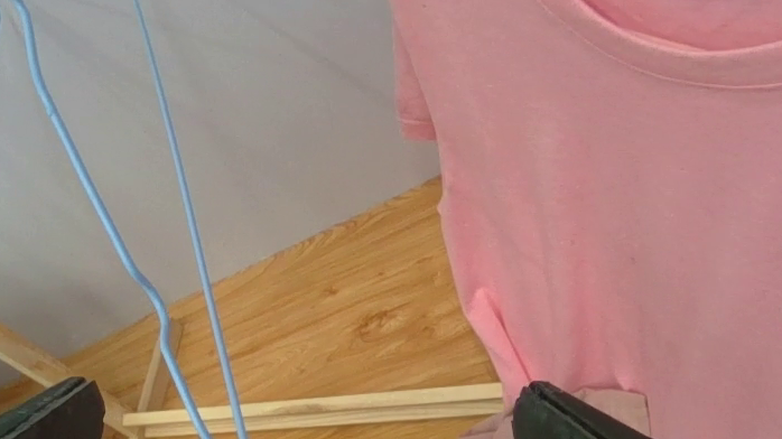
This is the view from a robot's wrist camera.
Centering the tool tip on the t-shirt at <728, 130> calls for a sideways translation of 16.9 centimetres to the right.
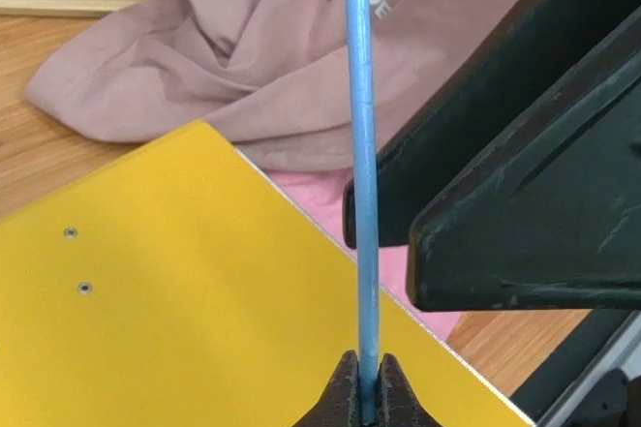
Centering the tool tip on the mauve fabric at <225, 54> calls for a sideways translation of 11.4 centimetres to the left.
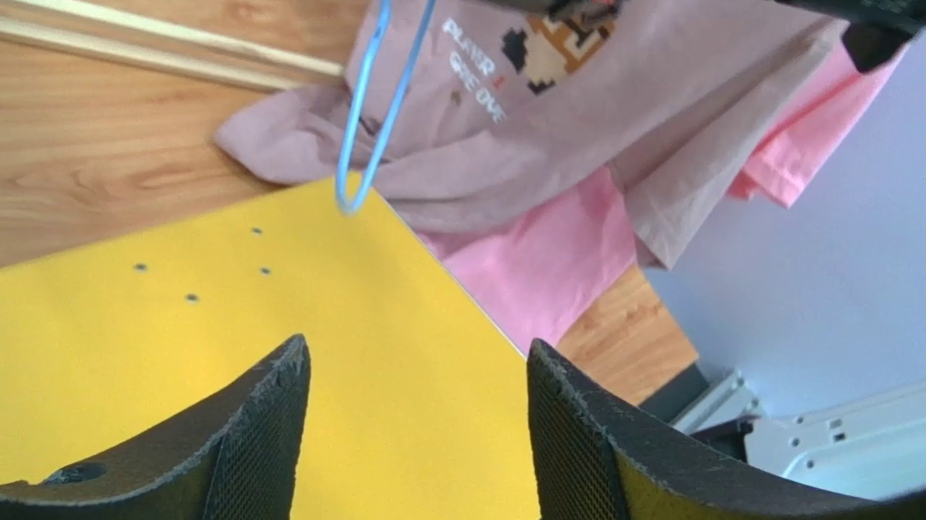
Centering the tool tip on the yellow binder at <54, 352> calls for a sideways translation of 18.5 centimetres to the left.
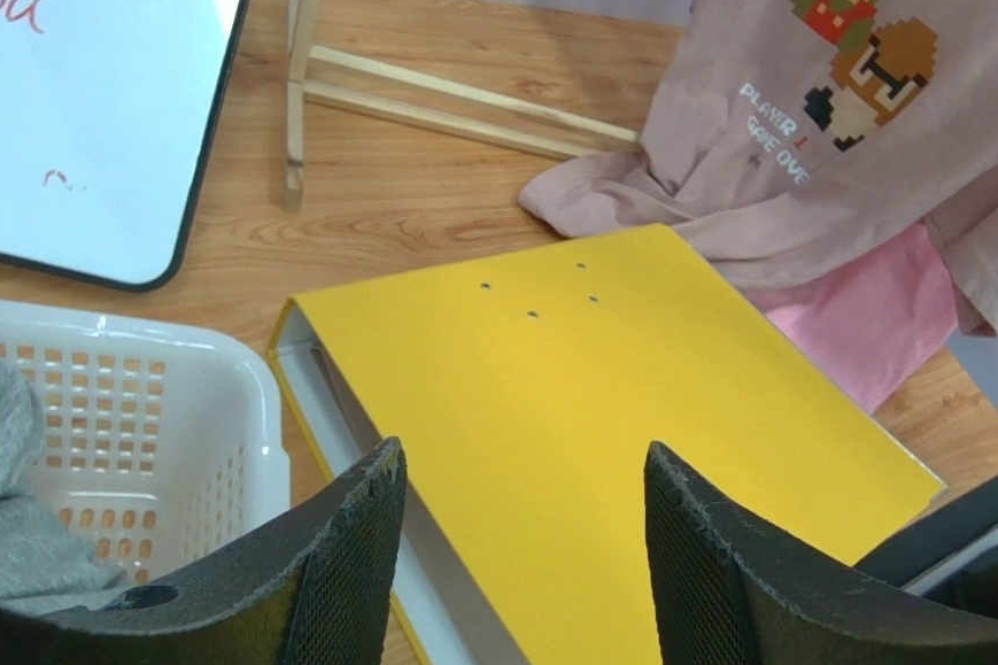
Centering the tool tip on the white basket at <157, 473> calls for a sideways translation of 19.1 centimetres to the left.
